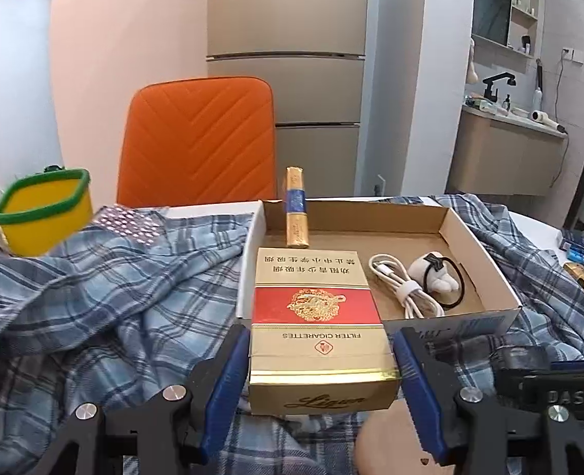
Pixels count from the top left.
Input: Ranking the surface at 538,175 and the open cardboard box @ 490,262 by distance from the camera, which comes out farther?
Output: The surface at 538,175.
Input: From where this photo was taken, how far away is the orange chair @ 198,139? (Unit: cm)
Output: 60.9 cm.
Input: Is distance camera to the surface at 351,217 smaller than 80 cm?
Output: Yes.
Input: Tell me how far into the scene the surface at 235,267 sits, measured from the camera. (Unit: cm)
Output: 33.2 cm.
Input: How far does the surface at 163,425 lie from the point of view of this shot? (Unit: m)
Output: 0.061 m.
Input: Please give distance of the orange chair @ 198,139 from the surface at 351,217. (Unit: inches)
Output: 15.7 in.
